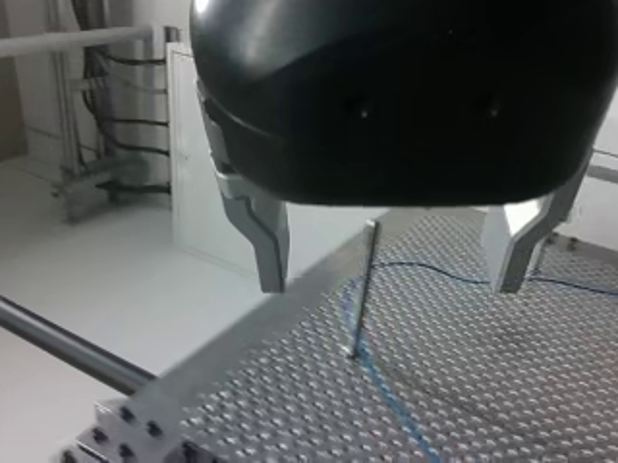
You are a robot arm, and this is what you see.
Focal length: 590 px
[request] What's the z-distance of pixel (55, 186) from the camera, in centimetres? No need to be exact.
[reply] 215 centimetres
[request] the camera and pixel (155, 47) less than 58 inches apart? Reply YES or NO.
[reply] NO
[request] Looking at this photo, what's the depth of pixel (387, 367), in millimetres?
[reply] 600 millimetres
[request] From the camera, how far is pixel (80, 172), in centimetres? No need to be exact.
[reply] 219 centimetres
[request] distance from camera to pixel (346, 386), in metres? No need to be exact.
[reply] 0.57 metres
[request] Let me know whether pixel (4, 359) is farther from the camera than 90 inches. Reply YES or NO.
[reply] NO
